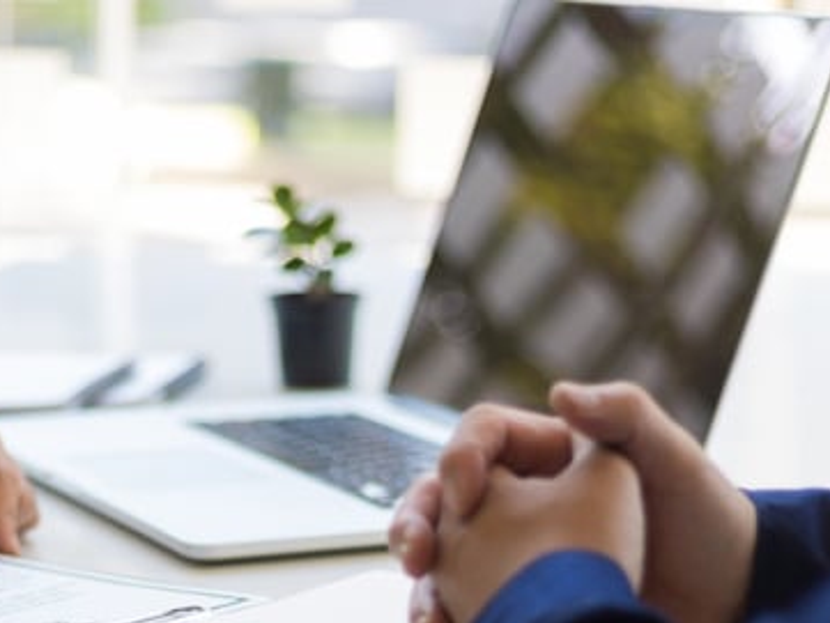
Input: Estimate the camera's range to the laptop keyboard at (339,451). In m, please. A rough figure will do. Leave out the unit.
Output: 1.79
